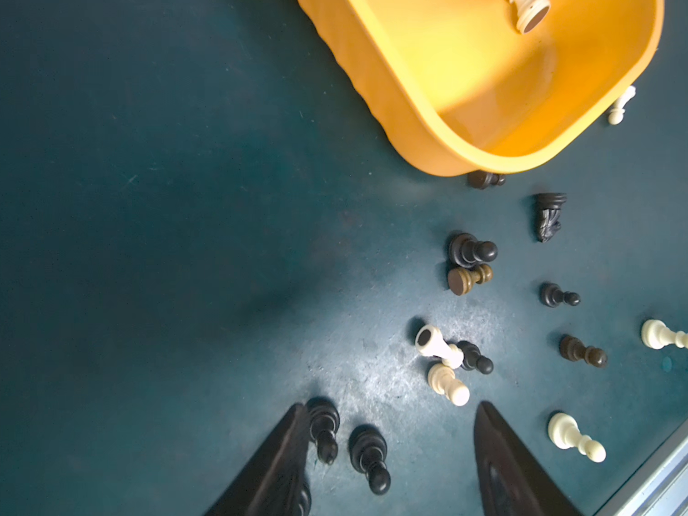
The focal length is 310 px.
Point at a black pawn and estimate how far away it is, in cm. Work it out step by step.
Pixel: (368, 442)
Endpoints: (351, 463), (385, 458)
Size in pixels = sqrt((385 - 351)^2 + (463 - 458)^2) = 34 px
True size ≈ 1.9 cm
Distance from the camera = focal length * true size / size in pixels = 310 * 1.9 / 34 = 17.3 cm
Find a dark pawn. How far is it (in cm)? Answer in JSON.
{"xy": [574, 351], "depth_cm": 20.9}
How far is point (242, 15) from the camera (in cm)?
15.7
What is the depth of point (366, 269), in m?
0.175
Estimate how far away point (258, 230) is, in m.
0.158
